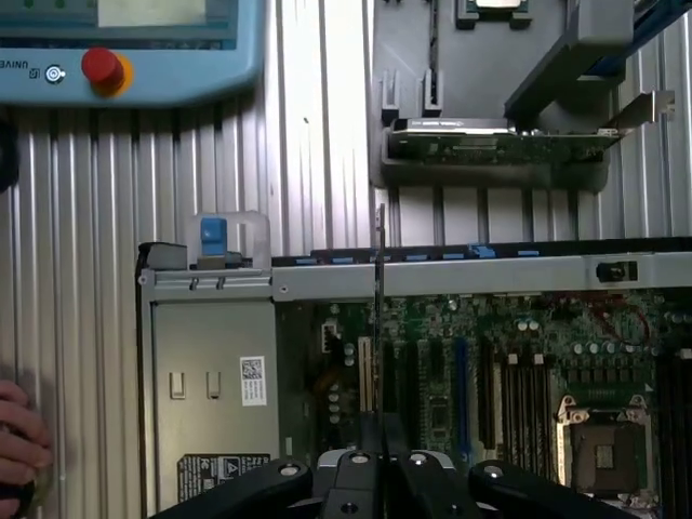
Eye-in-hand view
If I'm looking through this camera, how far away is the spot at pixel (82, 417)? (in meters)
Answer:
Around 0.402m.
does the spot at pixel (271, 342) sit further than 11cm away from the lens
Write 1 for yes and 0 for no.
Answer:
1
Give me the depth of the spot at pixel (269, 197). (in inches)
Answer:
Around 15.5in.
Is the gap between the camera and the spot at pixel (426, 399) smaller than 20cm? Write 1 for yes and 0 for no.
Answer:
0
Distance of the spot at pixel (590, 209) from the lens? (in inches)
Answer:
Around 14.9in.
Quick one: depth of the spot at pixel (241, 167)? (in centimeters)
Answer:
Around 39.6cm.
